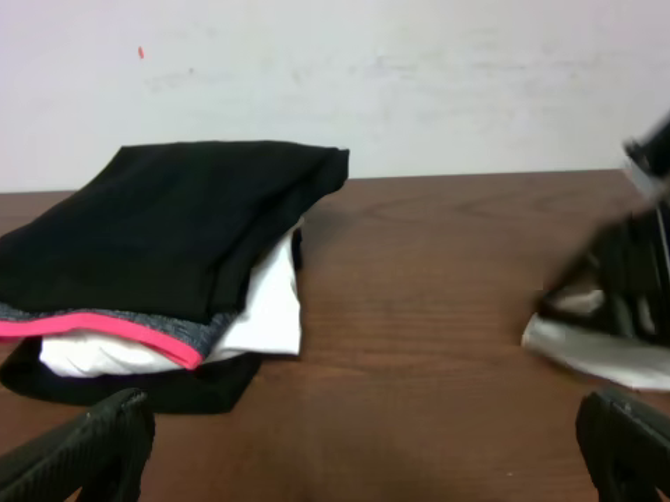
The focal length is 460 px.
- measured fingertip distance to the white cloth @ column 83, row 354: 26.4cm
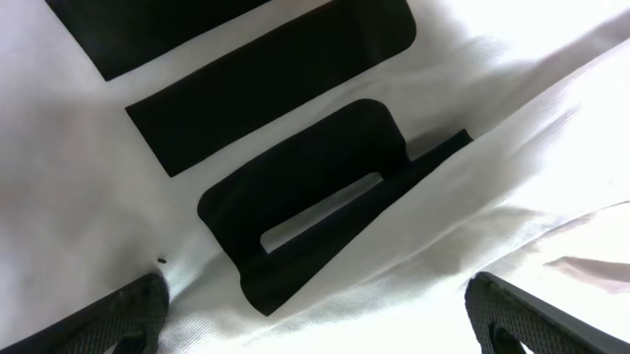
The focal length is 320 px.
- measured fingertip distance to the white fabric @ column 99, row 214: 6.5cm
